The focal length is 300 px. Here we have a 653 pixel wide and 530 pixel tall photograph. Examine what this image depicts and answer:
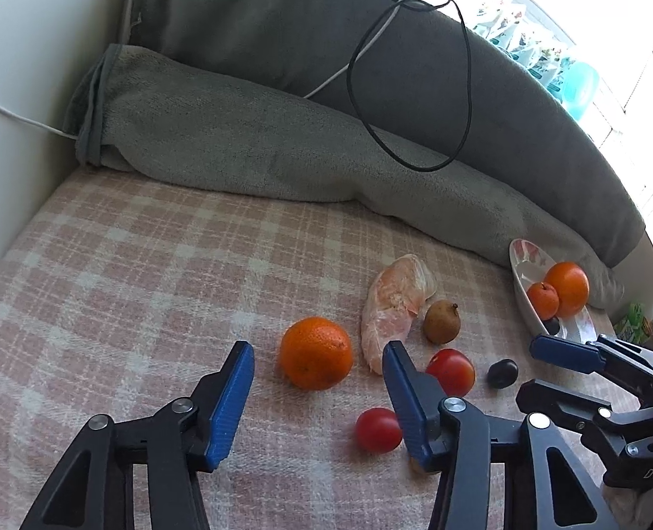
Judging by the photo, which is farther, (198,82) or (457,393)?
(198,82)

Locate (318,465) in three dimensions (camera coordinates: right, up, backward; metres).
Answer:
(-0.003, -0.095, -0.119)

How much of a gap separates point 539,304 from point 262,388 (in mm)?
265

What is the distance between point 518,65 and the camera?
198mm

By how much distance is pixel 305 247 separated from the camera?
8.31 inches

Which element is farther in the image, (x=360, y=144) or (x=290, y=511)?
(x=360, y=144)

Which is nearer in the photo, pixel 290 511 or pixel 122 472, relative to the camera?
pixel 122 472

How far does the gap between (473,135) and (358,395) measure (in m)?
0.259

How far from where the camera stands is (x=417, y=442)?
7.1cm

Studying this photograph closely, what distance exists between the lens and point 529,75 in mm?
202

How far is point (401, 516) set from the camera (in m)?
0.109

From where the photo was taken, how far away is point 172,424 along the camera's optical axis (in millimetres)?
64

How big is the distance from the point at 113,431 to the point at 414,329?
0.186m

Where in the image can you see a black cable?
[469, 93]

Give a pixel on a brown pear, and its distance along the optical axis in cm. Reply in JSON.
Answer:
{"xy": [441, 321], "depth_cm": 18.6}

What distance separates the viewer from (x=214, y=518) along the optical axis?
8.5 centimetres

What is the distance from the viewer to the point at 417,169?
0.212 m

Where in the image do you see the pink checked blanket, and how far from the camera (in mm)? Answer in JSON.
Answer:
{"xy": [105, 287], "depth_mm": 134}

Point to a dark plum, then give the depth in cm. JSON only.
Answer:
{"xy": [502, 374], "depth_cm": 18.1}

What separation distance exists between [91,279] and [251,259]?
0.102m

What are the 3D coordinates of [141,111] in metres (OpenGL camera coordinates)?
(-0.135, 0.115, -0.170)
